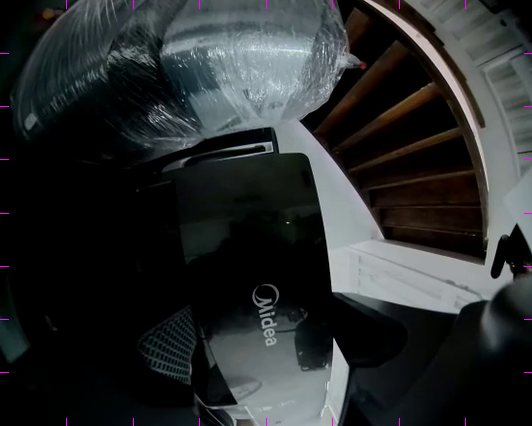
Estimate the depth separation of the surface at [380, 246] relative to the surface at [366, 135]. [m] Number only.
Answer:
0.5
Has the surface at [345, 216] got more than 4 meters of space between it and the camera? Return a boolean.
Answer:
false
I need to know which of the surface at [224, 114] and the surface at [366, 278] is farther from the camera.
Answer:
surface at [366, 278]
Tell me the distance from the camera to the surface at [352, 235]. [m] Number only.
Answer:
1.6
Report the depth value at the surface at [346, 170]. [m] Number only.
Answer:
1.5
